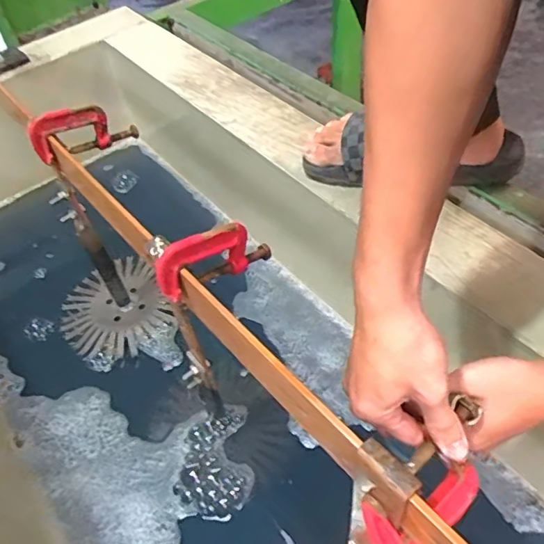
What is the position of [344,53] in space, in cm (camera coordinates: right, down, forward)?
(19.5, -59.4, 139.3)

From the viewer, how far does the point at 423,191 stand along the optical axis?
0.30 meters

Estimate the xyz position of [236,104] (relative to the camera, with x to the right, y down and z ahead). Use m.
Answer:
(-0.056, -0.263, 0.807)

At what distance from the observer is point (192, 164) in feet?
2.92

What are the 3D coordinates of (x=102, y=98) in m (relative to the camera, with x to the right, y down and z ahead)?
(-0.347, -0.355, 1.050)

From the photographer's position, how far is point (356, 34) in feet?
4.49

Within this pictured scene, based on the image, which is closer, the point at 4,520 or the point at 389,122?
the point at 389,122

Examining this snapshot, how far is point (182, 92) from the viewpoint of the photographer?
0.85 m

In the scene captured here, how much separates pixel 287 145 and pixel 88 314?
0.43 m

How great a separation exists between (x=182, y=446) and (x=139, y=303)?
0.884 ft

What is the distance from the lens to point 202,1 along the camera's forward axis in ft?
3.49

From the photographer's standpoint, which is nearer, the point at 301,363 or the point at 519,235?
the point at 519,235

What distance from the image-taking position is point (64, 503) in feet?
2.13

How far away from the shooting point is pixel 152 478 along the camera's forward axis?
2.181 ft

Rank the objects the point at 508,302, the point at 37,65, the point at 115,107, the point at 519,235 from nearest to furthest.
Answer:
the point at 508,302 → the point at 519,235 → the point at 37,65 → the point at 115,107

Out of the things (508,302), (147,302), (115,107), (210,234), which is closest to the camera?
(210,234)

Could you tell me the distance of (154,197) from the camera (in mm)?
1097

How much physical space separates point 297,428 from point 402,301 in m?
0.42

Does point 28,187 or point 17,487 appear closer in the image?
point 17,487

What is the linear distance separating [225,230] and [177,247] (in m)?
0.05

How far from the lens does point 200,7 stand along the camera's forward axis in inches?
41.55

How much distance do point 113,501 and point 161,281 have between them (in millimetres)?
369

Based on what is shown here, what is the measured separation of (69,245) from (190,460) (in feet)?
2.27
